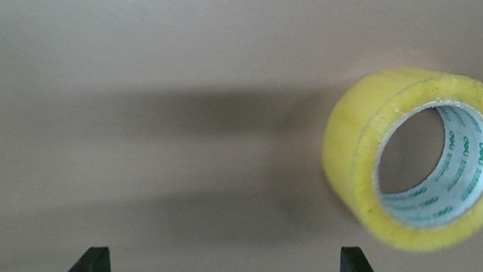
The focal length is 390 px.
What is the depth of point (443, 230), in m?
0.241
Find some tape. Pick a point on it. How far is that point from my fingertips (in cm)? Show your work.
Where the fingertips would meet: at (226, 255), depth ≈ 16.4 cm
Tape: at (430, 217), depth ≈ 24.9 cm
Ahead = object depth - fingertip depth = 24.9 - 16.4 = 8.5 cm
Right of the fingertips ≈ 12.6 cm
Down from the fingertips ≈ 0.8 cm
Straight-line distance = √(ahead² + right² + down²) = √(8.5² + 12.6² + 0.8²) = 15.2 cm
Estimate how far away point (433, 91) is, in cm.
21.8
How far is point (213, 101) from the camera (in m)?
0.244
